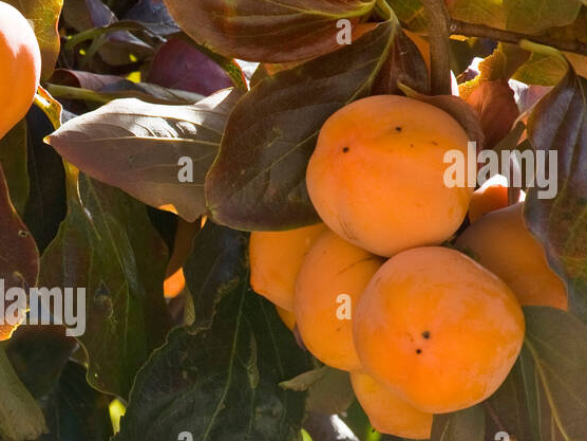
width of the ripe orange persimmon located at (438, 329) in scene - 0.064 m.
